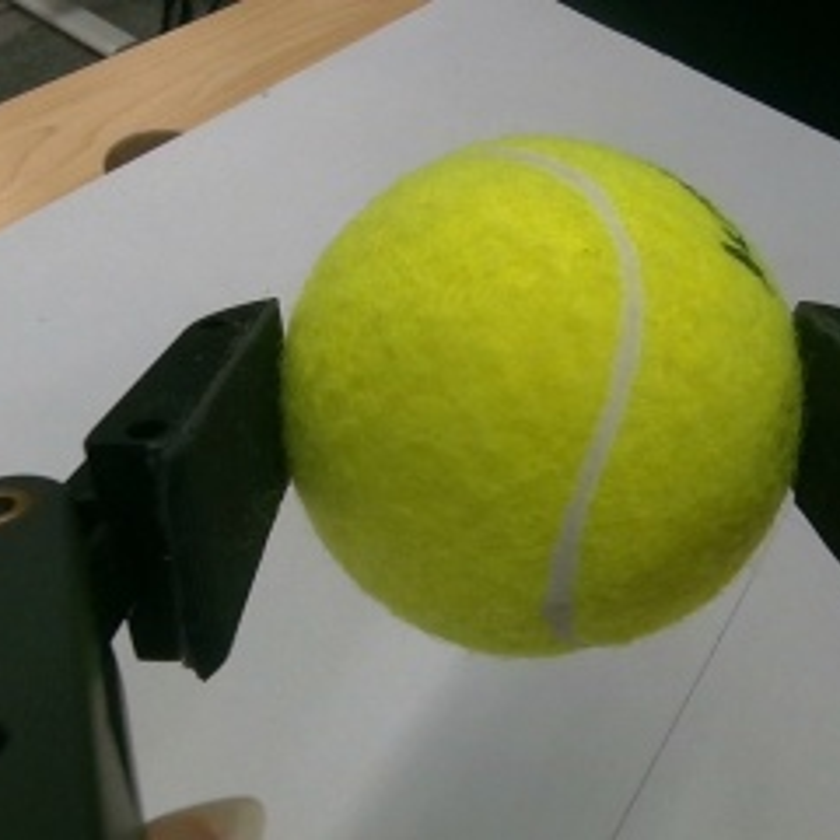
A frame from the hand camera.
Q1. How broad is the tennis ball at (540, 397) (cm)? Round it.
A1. 6 cm.

